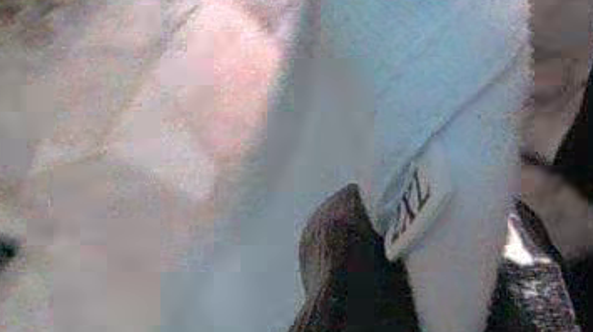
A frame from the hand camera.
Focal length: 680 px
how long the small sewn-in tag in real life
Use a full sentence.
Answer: The maximum extent of the small sewn-in tag is roughly 10 millimetres.
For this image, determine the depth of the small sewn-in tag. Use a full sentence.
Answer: In camera coordinates, the small sewn-in tag has a depth of 63 millimetres.
